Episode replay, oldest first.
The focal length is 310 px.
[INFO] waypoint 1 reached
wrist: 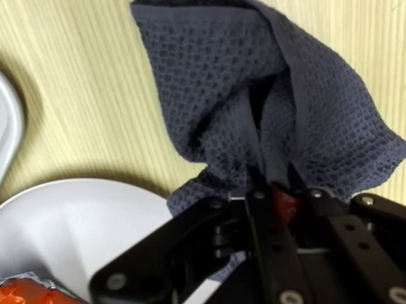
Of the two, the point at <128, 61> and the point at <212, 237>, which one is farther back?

the point at <128, 61>

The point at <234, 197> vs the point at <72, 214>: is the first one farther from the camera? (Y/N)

N

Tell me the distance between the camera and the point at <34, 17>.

0.254 m

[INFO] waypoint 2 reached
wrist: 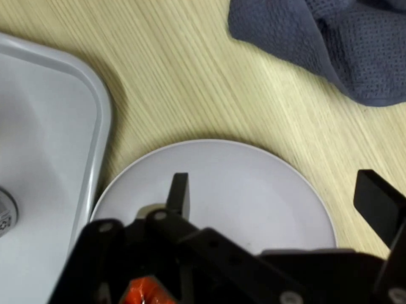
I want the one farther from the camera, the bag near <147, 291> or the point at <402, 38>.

the bag near <147, 291>

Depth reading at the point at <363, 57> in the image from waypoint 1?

0.260 m

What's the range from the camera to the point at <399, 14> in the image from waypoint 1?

0.246 m

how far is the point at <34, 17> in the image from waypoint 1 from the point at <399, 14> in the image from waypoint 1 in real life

0.297 m

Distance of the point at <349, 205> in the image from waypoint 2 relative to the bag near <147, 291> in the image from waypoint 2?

0.220 m

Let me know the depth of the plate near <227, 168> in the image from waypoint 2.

0.314 m

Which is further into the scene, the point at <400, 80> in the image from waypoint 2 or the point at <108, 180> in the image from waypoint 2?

the point at <108, 180> in the image from waypoint 2

